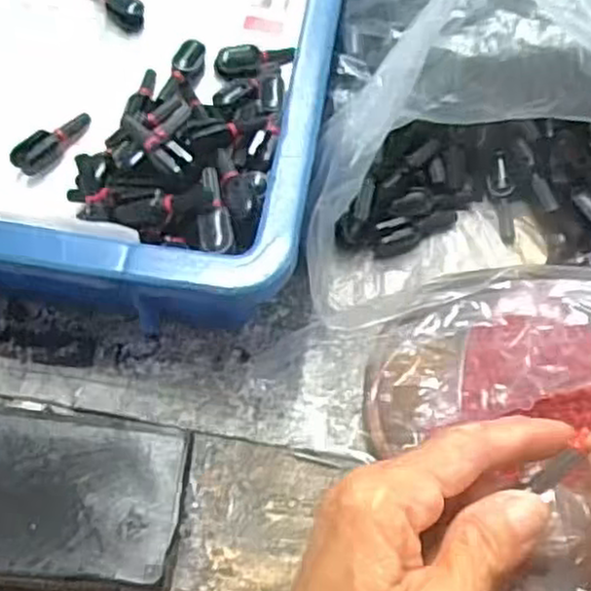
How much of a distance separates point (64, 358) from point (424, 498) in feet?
0.56

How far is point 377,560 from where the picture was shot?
7.78 inches

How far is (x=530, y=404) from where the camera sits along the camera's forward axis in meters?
0.28

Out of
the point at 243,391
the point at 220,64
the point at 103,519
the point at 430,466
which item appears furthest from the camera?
the point at 220,64

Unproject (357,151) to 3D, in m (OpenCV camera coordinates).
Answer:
(0.023, -0.054, 0.270)

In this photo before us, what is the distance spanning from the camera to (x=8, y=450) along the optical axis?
0.28 metres

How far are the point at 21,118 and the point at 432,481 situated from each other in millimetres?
258

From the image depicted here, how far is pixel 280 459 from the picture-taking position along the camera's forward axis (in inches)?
11.55

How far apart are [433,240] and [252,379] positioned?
0.11 m

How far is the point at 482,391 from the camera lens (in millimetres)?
280

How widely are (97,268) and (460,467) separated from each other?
13.3 cm

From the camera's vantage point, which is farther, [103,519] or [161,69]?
[161,69]

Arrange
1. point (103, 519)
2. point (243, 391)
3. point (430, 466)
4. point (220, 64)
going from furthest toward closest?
point (220, 64)
point (243, 391)
point (103, 519)
point (430, 466)

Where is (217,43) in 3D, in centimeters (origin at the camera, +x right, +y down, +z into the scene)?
(-4.0, -13.0, 37.4)

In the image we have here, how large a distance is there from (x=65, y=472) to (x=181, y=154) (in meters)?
0.13

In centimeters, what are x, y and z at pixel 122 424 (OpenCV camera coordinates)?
(-6.8, 5.0, 28.9)

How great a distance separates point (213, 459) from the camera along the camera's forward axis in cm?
29.4

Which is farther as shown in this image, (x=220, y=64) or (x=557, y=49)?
(x=220, y=64)

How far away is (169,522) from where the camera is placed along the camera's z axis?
271 millimetres

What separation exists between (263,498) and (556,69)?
0.678ft

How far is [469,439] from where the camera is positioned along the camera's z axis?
0.738 ft

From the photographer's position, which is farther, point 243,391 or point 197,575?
point 243,391

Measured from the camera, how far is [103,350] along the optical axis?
31.2cm
